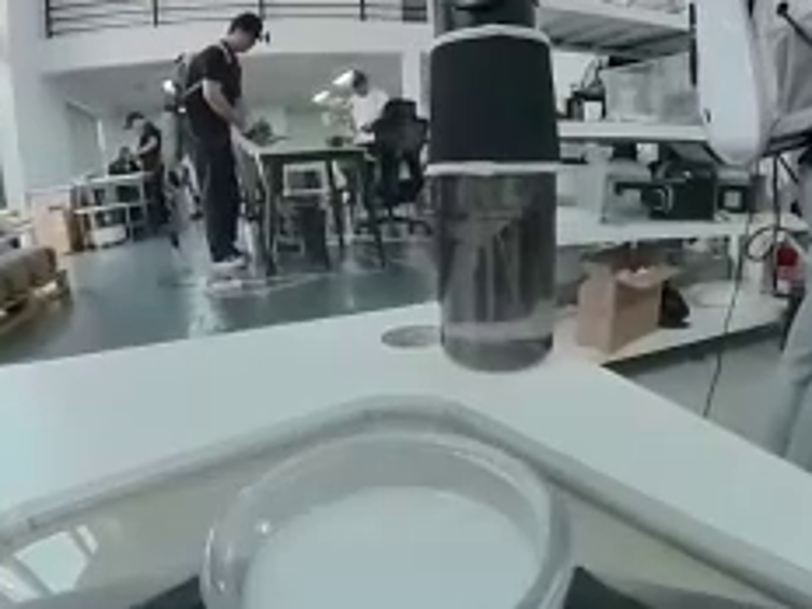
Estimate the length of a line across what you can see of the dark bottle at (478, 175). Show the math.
Physical size ≈ 8.2 cm
Edges: (428, 175), (554, 175)
Size in the image = 554 - 428 = 126 px
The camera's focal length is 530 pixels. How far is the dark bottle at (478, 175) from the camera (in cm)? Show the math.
Depth = focal length · physical size / size in the image = 530 · 8.2 / 126 = 34.5 cm
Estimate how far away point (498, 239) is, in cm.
33.7
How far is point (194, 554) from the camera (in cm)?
19.1
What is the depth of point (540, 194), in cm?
33.1
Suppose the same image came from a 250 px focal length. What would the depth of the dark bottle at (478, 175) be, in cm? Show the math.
Depth = focal length · physical size / size in the image = 250 · 8.2 / 126 = 16.3 cm
